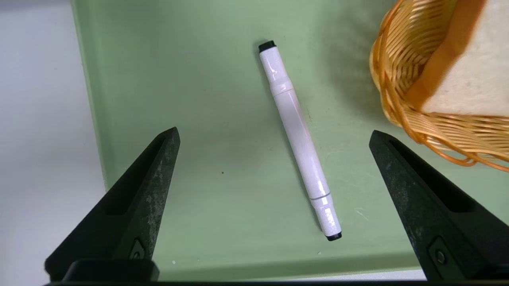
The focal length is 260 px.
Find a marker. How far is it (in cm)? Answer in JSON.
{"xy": [300, 136], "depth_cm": 18.2}
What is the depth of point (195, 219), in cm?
20.8
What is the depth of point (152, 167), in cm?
9.2
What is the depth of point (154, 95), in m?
0.20
